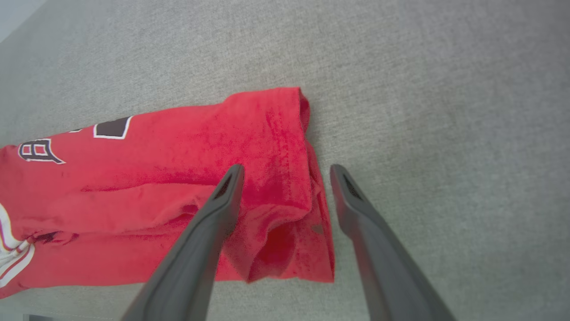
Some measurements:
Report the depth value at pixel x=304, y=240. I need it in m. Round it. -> 0.14 meters
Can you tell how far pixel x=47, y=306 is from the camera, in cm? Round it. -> 22 centimeters
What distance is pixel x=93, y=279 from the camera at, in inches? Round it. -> 7 inches
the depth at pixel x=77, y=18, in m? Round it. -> 0.25 meters
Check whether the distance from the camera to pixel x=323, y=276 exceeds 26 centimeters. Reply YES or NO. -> NO
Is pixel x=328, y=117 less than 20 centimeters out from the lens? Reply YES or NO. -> YES
